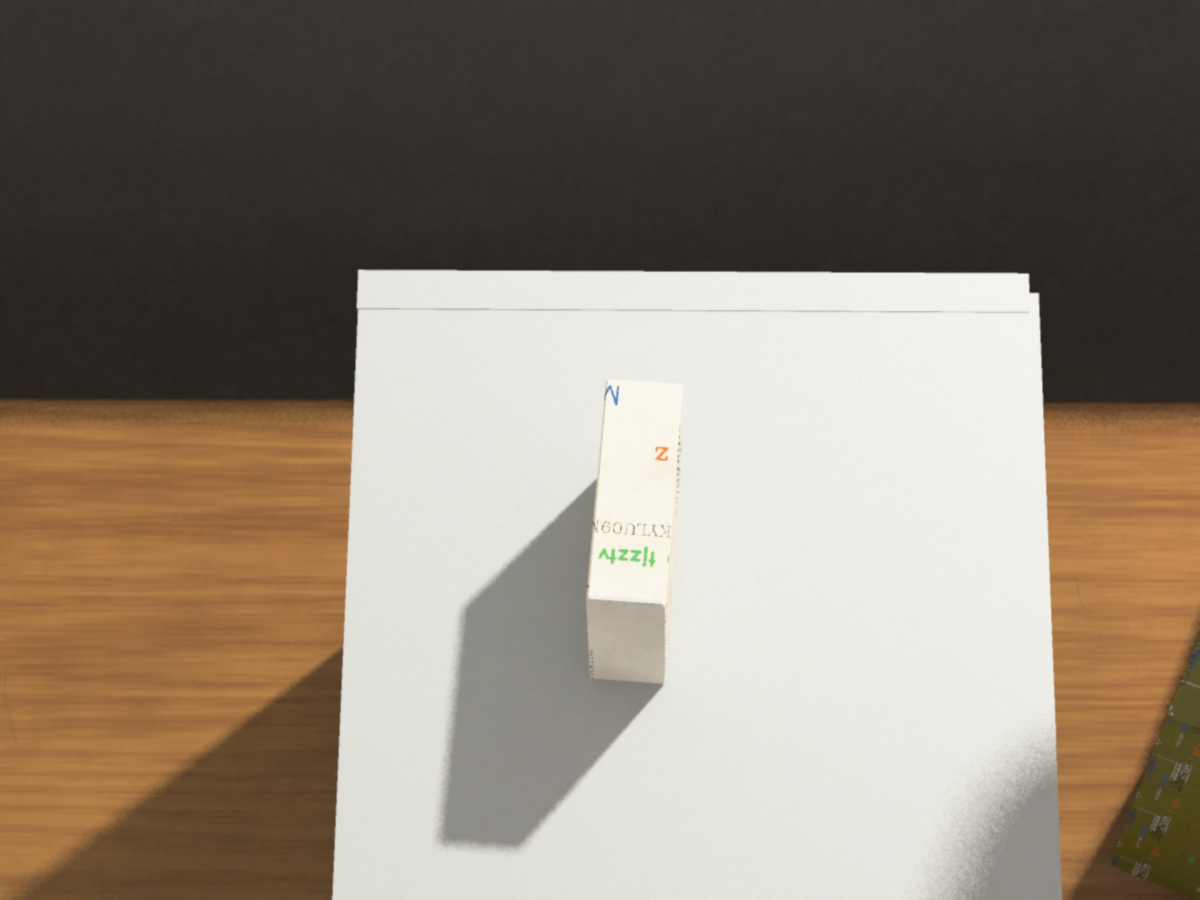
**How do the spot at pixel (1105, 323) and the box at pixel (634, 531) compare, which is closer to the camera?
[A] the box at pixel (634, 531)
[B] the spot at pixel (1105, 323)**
A

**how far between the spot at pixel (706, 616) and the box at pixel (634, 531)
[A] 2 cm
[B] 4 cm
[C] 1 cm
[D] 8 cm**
D

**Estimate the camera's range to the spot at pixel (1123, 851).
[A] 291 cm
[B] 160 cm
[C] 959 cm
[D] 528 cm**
B

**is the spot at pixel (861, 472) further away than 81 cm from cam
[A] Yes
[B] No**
A

